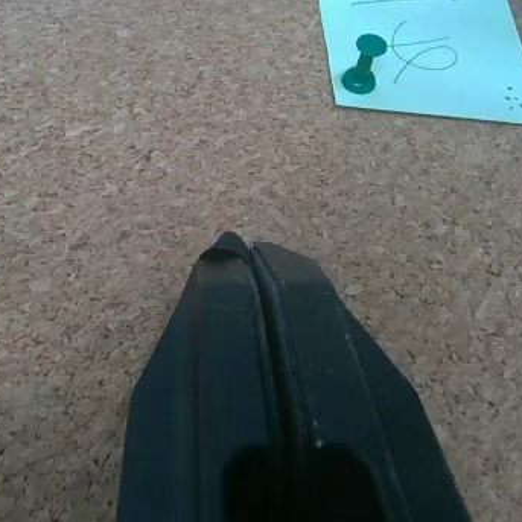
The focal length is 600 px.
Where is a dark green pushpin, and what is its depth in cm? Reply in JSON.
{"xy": [356, 79], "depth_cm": 14.1}
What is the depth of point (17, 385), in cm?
9.2
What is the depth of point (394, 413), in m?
0.065
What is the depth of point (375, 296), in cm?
10.6
